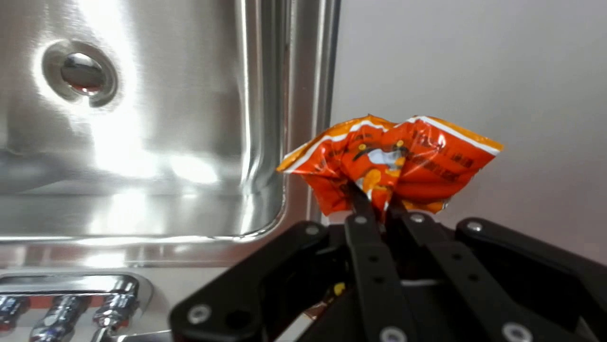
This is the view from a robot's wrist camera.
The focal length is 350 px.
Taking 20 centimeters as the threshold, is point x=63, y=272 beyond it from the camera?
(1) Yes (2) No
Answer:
(1)
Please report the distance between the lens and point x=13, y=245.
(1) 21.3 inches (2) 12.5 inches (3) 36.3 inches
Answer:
(2)
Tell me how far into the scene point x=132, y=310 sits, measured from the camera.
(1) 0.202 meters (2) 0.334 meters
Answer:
(2)
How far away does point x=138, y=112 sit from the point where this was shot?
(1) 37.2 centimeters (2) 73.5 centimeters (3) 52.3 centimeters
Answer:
(1)
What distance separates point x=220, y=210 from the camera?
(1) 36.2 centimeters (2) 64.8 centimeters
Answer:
(1)
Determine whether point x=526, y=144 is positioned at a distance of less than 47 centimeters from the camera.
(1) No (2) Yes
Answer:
(2)
